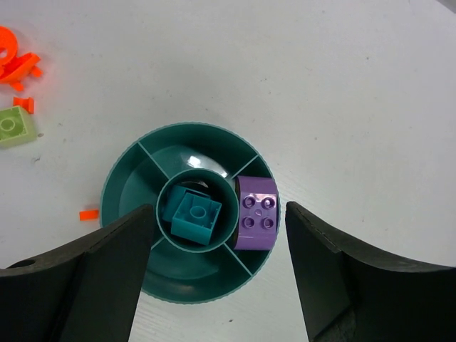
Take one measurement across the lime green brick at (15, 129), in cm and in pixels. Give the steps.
Actual size ≈ 3.7 cm
Opposite edges: (10, 107), (19, 144)
Size in pixels = √((19 − 10)² + (144 − 107)²) = 38 px
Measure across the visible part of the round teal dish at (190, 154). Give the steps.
Actual size ≈ 14.8 cm
Opposite edges: (145, 135), (242, 285)
Size in pixels = √((242 − 145)² + (285 − 135)²) = 179 px
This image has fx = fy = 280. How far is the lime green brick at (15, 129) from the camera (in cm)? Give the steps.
Distance from the camera = focal length × actual size / size in pixels = 280 × 3.7 / 38 = 27.3 cm
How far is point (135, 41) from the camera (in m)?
0.337
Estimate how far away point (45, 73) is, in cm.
31.0
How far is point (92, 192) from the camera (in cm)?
30.3
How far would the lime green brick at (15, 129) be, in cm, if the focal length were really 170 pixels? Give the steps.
Distance from the camera = focal length × actual size / size in pixels = 170 × 3.7 / 38 = 16.6 cm
